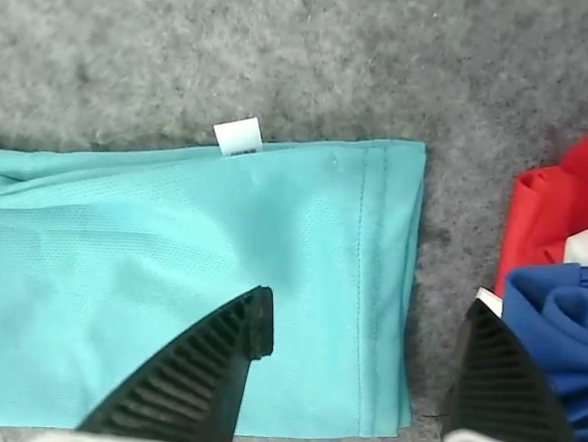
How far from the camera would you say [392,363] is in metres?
0.207

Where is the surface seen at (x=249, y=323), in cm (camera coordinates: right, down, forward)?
(-1.1, 2.6, 11.6)

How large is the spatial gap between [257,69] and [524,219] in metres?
0.109

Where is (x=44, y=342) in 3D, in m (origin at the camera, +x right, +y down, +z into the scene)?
(-0.115, 0.056, 0.212)

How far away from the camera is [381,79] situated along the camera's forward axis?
0.156 meters

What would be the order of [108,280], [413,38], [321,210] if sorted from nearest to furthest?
1. [413,38]
2. [321,210]
3. [108,280]

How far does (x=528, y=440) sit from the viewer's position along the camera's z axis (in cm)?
7.6

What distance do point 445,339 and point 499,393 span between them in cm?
12.0

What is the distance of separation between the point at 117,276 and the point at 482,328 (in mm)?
147

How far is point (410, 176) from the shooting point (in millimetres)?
165

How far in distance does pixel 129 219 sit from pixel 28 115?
0.050 meters

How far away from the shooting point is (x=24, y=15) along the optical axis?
0.151 m

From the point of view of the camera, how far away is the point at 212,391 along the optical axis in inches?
3.58

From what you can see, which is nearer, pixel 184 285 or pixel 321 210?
pixel 321 210

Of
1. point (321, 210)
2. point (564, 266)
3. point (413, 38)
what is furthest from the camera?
point (321, 210)

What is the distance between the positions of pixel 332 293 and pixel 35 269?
0.413ft

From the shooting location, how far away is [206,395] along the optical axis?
8.9 cm

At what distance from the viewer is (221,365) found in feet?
0.322

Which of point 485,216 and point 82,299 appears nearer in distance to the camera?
point 485,216

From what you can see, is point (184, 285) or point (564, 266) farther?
point (184, 285)

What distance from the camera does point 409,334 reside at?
0.204 metres

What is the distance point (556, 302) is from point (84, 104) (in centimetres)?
16.3

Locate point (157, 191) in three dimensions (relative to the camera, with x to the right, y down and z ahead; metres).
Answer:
(-0.051, -0.011, 0.170)
